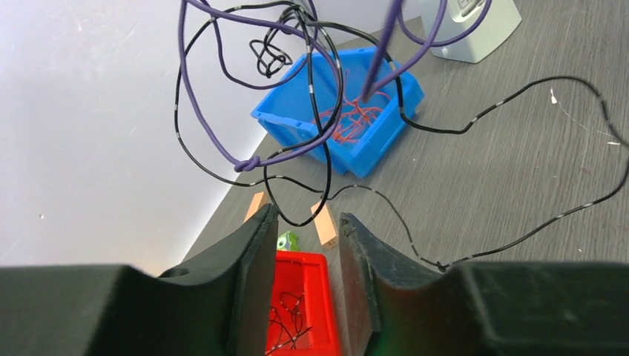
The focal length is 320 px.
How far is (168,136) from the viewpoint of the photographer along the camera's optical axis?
2.073 ft

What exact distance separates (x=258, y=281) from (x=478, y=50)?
1.591ft

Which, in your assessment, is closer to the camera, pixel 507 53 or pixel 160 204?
pixel 507 53

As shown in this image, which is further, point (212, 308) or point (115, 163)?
point (115, 163)

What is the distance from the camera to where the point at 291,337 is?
1.183 feet

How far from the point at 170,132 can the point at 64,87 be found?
179 mm

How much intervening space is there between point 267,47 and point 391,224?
56.7 centimetres

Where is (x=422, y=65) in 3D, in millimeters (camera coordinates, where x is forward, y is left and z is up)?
(544, -184, 193)

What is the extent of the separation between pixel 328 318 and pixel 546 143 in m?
0.284

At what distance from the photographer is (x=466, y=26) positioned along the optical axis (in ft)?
1.426

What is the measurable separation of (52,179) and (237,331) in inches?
23.68

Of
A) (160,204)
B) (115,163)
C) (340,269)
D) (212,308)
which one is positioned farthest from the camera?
(160,204)

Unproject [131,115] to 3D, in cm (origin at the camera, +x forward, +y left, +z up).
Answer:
(58.9, 33.8, 11.7)

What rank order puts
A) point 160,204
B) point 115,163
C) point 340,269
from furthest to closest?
point 160,204 > point 115,163 > point 340,269

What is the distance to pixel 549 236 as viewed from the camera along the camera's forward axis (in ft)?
0.897

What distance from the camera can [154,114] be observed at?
0.615m

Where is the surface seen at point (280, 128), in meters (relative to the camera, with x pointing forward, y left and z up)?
(0.535, 0.056, 0.083)

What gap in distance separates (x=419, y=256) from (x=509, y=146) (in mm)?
157

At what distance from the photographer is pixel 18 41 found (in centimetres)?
48.7

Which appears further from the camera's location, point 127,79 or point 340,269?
point 127,79

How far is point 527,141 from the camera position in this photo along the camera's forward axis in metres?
0.341

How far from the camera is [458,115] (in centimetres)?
42.4

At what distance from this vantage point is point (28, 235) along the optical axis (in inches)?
19.58
